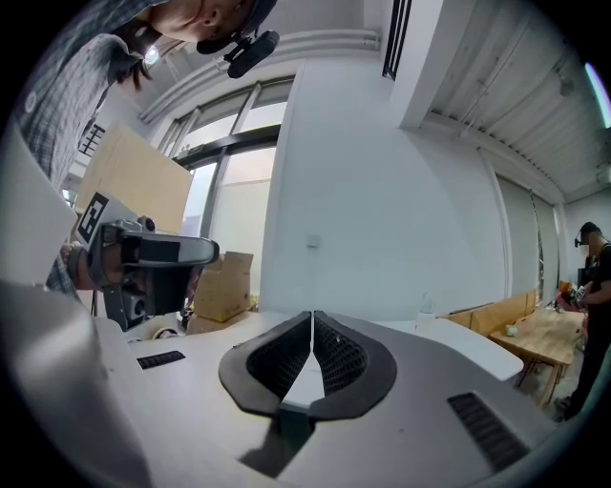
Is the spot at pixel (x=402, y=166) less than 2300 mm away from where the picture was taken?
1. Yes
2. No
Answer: 1. Yes
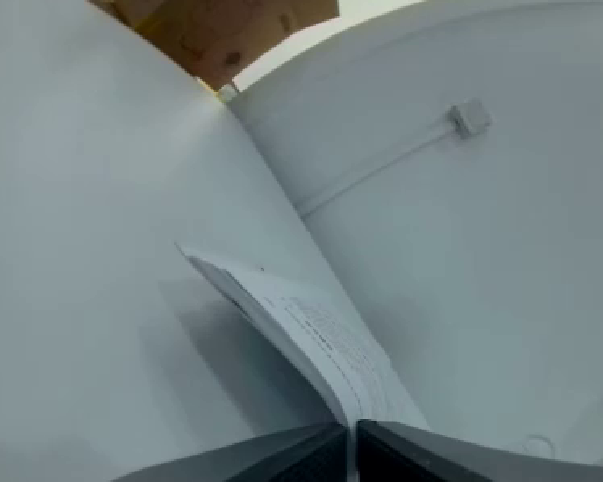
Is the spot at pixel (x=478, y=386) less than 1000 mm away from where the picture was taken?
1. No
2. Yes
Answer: 2. Yes
